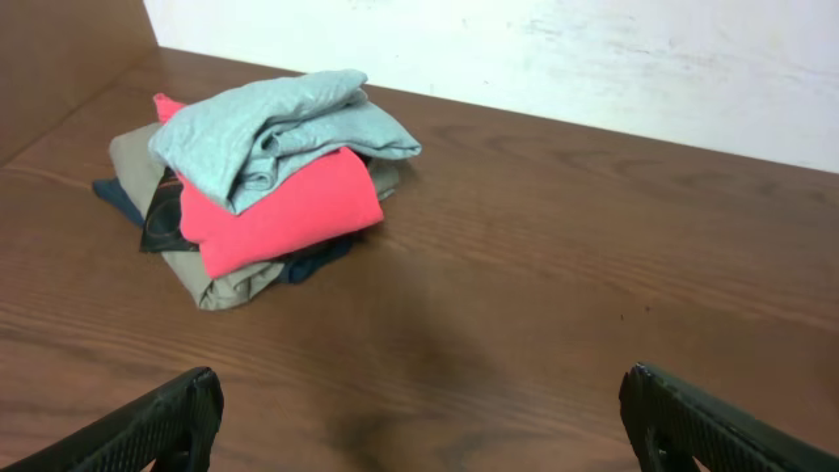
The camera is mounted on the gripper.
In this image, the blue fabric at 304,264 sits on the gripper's left.
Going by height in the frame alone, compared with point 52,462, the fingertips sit higher.
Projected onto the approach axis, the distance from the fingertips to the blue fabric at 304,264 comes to 32.1 centimetres.
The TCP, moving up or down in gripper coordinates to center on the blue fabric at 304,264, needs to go 15.3 centimetres down.
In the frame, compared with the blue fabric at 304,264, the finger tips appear lower.
